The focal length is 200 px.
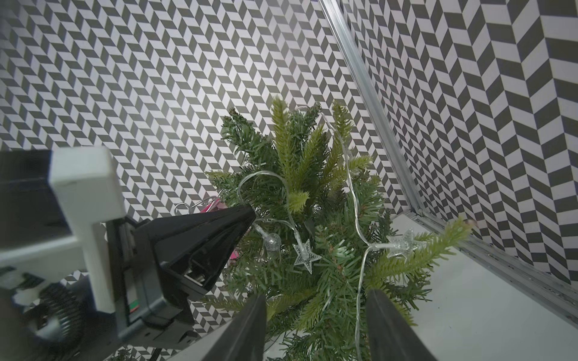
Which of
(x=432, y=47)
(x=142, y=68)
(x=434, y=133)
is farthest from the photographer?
(x=142, y=68)

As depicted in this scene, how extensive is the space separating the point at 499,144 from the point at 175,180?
2.279ft

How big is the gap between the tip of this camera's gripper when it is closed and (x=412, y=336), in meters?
0.050

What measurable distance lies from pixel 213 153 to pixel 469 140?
1.849ft

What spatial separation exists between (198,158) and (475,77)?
0.585m

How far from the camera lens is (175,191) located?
1.864 ft

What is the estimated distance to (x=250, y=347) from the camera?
71 mm

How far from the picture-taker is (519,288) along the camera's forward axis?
35.2cm

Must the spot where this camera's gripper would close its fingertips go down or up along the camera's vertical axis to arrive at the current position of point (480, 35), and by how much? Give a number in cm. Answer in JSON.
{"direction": "up", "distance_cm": 22.2}

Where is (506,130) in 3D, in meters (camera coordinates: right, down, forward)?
(0.305, -0.072, 0.289)

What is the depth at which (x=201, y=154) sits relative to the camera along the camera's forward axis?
550 millimetres

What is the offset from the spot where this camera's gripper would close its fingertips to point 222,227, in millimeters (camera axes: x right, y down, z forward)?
(-64, -14, 83)

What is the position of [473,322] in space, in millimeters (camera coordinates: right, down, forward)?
(293, 212, 330)

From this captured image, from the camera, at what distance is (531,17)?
201 mm

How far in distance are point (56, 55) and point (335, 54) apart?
665 millimetres

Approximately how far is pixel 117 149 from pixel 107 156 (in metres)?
0.558

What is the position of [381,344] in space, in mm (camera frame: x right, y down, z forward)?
(30, 52, 69)

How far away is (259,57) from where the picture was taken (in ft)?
1.668

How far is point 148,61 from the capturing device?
490 mm

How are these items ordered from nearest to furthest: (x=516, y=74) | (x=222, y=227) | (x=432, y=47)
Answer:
(x=222, y=227) → (x=516, y=74) → (x=432, y=47)

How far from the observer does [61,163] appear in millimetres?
95

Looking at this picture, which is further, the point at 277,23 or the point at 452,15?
the point at 277,23

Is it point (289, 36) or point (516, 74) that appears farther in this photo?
point (289, 36)

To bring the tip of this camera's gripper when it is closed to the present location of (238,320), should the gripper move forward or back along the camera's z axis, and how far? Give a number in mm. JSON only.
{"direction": "back", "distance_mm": 21}

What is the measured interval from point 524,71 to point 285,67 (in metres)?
0.435

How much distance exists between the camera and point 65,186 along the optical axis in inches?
3.69
